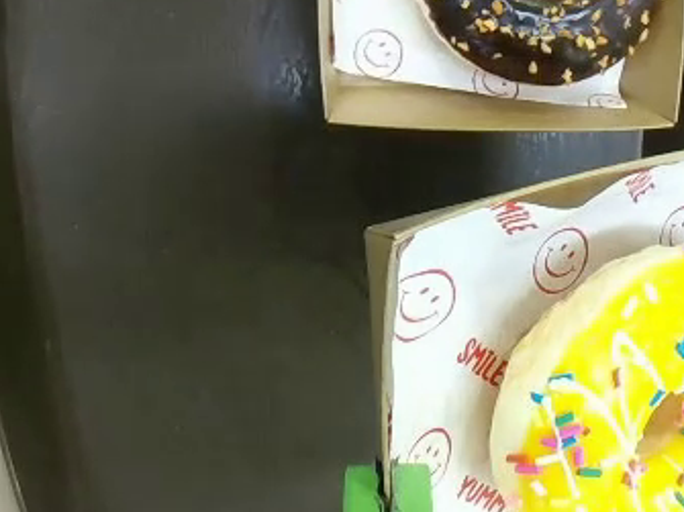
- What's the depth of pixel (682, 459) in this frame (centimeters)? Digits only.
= 17.2
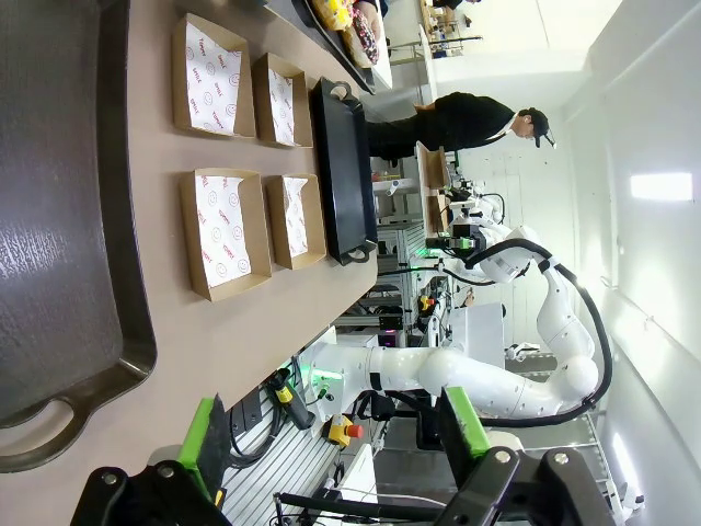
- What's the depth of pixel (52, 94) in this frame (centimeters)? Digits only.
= 24.2
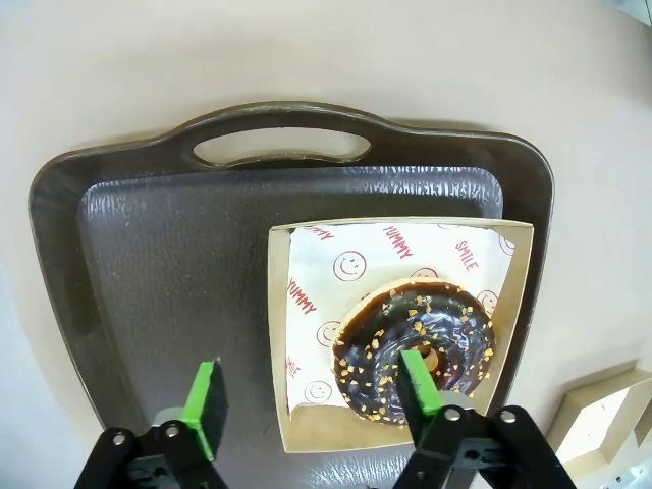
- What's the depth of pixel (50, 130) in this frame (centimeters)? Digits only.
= 16.9
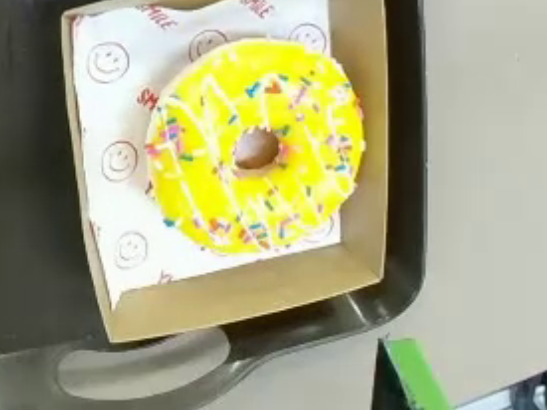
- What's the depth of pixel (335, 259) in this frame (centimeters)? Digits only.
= 34.1
